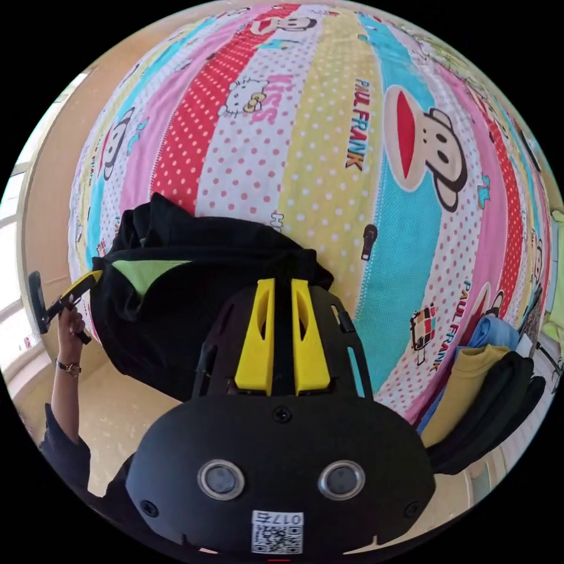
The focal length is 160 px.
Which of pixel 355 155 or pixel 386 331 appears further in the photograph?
pixel 386 331

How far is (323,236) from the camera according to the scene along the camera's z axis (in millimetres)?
183

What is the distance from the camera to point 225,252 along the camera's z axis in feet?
0.602

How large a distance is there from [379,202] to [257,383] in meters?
0.221

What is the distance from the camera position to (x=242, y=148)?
0.531 ft

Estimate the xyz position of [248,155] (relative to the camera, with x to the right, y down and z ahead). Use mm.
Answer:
(-41, -166, 164)

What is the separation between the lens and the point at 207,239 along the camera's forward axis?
7.29 inches

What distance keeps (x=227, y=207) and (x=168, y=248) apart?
94 mm

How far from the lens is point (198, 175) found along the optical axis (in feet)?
0.576

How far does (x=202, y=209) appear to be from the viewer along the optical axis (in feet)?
0.614

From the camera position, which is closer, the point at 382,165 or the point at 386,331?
the point at 382,165

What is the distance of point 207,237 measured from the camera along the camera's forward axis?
0.605 feet

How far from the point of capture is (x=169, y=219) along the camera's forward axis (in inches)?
7.22

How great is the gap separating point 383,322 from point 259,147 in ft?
0.942

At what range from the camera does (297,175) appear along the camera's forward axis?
0.167 m

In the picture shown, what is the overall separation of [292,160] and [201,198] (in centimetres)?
12.5

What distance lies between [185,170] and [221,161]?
0.189ft

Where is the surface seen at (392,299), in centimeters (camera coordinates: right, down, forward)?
(15.3, 1.6, 19.4)

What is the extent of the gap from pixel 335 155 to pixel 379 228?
0.348 ft

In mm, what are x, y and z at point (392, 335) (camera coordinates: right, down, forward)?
(168, 70, 208)
